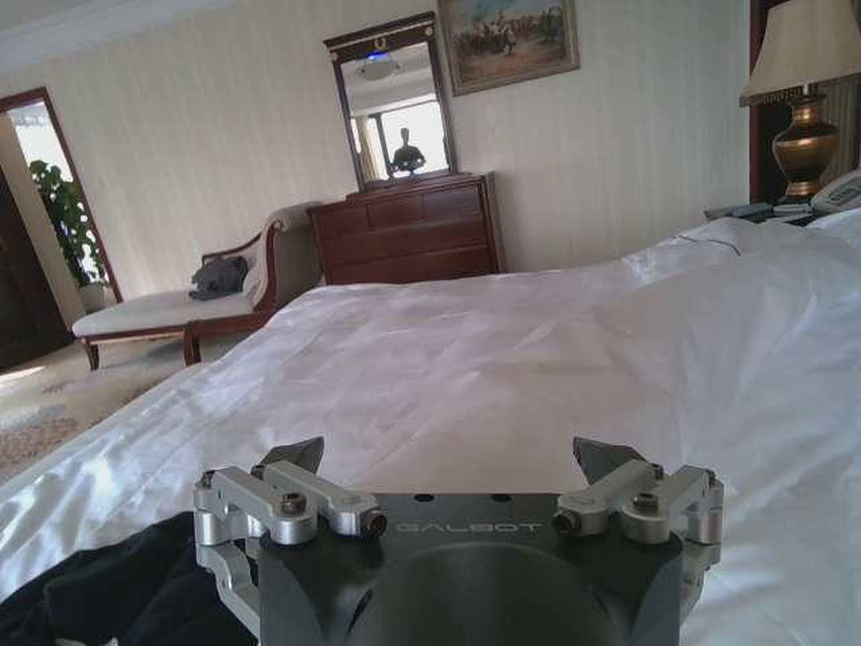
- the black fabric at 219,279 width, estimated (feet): 1.2
